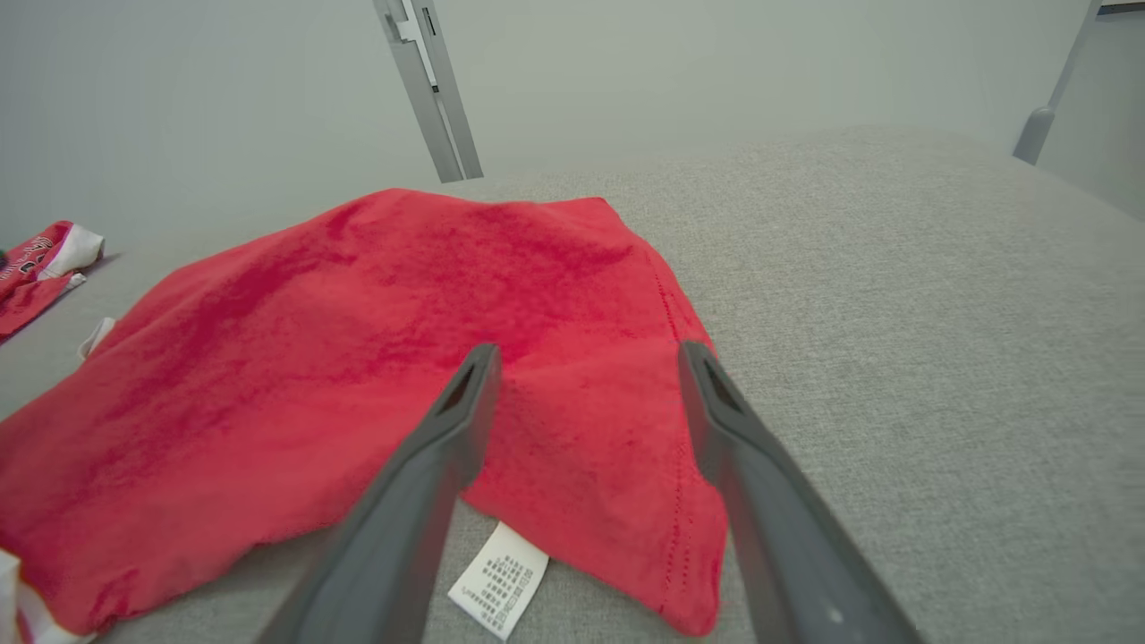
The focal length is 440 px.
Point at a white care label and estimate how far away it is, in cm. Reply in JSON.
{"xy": [498, 582], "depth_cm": 15.2}
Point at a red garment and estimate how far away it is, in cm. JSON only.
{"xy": [212, 439], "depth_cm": 20.4}
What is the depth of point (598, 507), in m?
0.152
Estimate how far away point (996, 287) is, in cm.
21.5
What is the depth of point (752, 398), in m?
0.187
